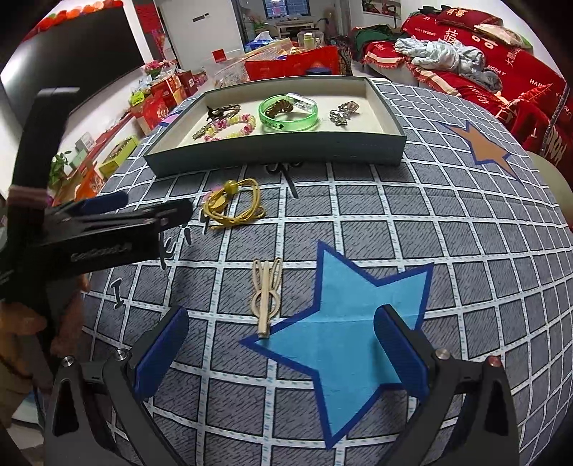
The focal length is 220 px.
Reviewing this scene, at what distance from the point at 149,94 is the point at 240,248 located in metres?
2.70

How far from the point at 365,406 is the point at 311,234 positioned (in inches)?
4.89

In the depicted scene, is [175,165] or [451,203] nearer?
[451,203]

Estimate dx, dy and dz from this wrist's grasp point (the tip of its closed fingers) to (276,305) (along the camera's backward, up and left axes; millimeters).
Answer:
(-8, -2, 4)

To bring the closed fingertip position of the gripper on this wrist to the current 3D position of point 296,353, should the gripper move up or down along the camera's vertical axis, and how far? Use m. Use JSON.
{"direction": "down", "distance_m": 0.028}

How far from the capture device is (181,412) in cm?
10.4

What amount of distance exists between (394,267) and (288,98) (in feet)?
0.82

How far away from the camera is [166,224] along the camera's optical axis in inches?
5.28

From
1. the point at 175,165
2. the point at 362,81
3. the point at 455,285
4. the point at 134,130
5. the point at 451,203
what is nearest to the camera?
the point at 455,285

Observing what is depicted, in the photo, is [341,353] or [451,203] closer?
[341,353]

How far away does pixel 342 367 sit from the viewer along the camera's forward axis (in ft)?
0.36

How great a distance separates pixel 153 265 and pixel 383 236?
0.19 m

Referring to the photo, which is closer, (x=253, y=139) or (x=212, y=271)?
(x=212, y=271)

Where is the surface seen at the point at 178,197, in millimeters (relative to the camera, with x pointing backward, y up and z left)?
(-212, 50, 107)

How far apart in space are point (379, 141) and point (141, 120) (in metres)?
2.29

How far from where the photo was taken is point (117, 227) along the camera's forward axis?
0.294ft

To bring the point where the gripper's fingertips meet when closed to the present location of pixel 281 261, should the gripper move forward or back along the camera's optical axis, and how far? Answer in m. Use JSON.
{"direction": "forward", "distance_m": 0.025}

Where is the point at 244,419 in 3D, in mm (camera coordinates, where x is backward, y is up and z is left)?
(-101, -105, 22)

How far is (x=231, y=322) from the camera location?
0.446ft

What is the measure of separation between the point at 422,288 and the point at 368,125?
0.21m

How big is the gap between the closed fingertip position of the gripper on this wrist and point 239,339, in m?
0.04

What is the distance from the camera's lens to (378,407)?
9.3cm

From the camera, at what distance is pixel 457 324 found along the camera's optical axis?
0.11 metres

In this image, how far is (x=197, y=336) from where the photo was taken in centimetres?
13.3

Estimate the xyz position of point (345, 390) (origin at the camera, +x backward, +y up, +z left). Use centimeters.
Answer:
(-10.3, -8.4, -3.8)

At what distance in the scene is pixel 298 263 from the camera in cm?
15.2

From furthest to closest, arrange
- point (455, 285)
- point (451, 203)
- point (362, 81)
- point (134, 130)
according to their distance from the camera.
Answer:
point (134, 130)
point (362, 81)
point (451, 203)
point (455, 285)
